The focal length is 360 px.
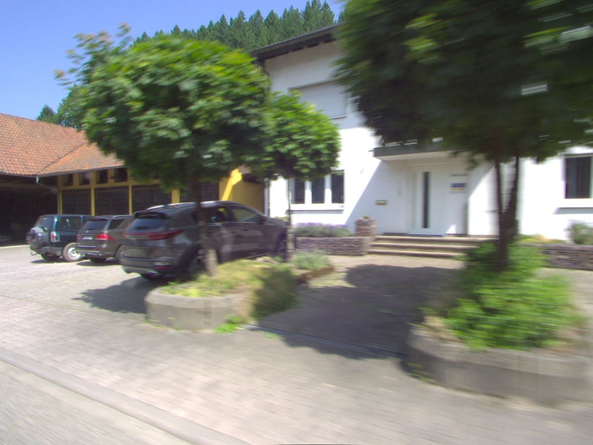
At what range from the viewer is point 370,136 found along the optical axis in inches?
162

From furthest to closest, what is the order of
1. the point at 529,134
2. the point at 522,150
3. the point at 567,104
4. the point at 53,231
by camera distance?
1. the point at 53,231
2. the point at 522,150
3. the point at 529,134
4. the point at 567,104

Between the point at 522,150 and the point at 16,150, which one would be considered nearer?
the point at 522,150

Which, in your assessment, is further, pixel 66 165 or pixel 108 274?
pixel 66 165

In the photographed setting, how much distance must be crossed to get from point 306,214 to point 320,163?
5499mm

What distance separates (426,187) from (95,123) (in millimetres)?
8634

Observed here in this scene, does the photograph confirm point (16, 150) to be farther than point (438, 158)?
Yes

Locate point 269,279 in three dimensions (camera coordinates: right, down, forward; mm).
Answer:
(-421, 857, 5676)

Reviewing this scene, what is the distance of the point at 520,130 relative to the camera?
10.2 feet

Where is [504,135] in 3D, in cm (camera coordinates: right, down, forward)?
(194, -78, 332)

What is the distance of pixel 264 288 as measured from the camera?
5363mm

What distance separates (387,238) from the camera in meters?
10.3

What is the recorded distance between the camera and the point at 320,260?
24.7 feet

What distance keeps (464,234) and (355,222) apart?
3047 mm

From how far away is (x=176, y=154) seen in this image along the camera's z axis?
181 inches

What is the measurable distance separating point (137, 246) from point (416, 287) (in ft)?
17.5

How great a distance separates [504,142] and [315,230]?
779 centimetres

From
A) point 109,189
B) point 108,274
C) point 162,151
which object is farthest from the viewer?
point 109,189

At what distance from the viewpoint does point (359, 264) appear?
863 centimetres

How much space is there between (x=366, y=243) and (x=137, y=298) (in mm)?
5832

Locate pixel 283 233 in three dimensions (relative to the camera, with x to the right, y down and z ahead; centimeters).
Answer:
(-33, 28, 941)

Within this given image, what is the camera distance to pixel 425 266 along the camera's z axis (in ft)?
26.9

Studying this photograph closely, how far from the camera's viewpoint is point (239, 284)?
5558 mm
